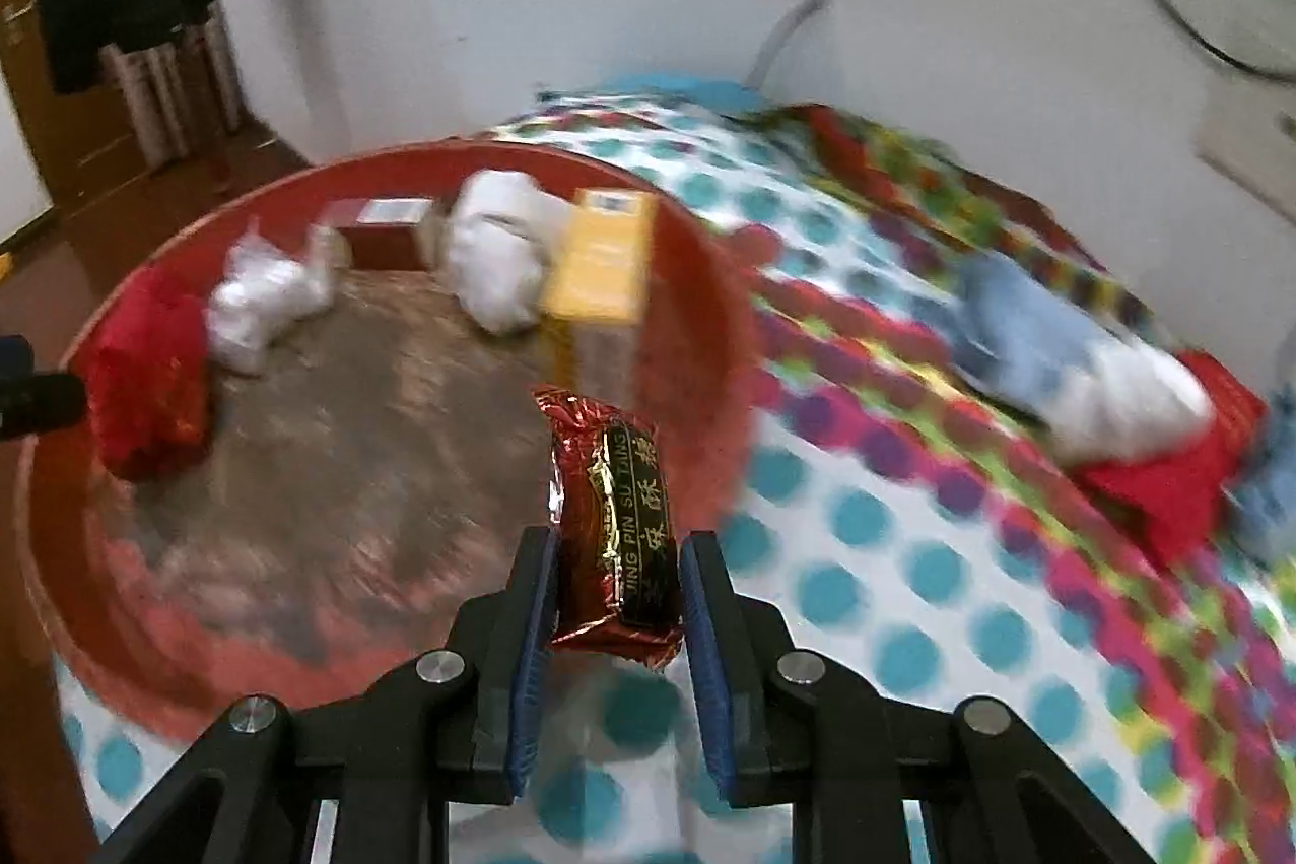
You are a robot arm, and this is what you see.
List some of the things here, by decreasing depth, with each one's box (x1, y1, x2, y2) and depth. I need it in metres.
blue cloth: [597, 72, 772, 118], 0.397 m
dark red box: [319, 197, 444, 270], 0.298 m
white plastic bag: [444, 171, 571, 335], 0.260 m
white plastic bag: [206, 223, 335, 376], 0.259 m
red round tray: [16, 140, 758, 741], 0.258 m
blue cloth: [953, 252, 1106, 414], 0.228 m
yellow box: [542, 189, 657, 409], 0.212 m
red cloth: [83, 265, 209, 481], 0.196 m
white plastic bag: [1040, 336, 1214, 467], 0.176 m

